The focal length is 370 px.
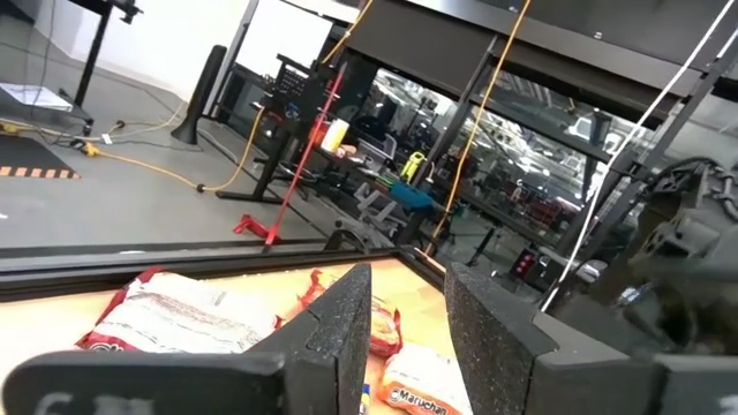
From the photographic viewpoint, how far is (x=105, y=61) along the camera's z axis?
3.70 meters

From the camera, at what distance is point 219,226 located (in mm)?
2400

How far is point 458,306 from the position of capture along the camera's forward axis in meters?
0.09

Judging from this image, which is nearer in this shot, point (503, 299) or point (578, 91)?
point (503, 299)

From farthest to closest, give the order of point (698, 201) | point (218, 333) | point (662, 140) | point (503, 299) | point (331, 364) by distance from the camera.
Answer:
point (662, 140) > point (698, 201) > point (218, 333) > point (503, 299) > point (331, 364)

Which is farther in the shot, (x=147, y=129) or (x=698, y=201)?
(x=147, y=129)

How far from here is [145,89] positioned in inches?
160.41

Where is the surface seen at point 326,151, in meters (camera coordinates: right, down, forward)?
(-0.294, -0.384, 2.410)

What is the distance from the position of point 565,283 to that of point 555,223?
242.9 cm

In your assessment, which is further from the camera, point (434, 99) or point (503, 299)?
point (434, 99)

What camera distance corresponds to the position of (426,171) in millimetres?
2666

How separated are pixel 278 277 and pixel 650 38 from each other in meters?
3.26

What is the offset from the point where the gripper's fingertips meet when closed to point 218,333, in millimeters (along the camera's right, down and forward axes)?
(-140, 84, 203)

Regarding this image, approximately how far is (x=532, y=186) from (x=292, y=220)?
7.004ft

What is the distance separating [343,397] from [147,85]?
4840 millimetres

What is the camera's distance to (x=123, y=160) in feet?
8.31

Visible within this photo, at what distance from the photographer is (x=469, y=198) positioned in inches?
137.02

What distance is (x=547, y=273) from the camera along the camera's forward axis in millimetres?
1218

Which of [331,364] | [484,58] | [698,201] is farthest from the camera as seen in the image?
[484,58]

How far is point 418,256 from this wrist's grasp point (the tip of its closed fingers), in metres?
0.79

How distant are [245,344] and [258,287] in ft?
0.53

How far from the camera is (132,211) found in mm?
2045

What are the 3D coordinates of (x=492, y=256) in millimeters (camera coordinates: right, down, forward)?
(1192, 449, 3689)

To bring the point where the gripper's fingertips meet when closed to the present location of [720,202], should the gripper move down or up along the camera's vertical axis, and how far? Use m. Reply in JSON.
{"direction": "up", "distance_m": 0.028}

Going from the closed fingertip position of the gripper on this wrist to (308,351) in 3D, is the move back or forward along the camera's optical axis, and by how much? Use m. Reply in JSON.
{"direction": "back", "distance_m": 0.051}

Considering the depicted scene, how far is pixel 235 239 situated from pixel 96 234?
29.74 inches

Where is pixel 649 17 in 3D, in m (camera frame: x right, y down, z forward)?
(1.976, -1.378, 2.631)
